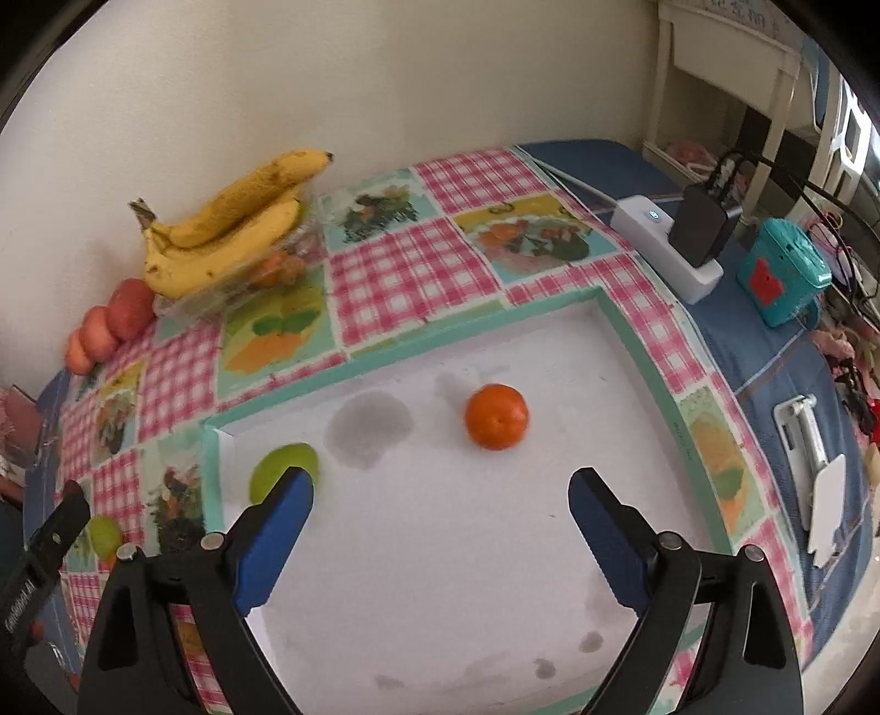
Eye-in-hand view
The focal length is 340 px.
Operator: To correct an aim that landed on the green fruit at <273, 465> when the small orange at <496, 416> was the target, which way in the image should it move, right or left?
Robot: Right
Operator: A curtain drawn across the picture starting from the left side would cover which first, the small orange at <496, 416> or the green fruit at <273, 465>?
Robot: The green fruit
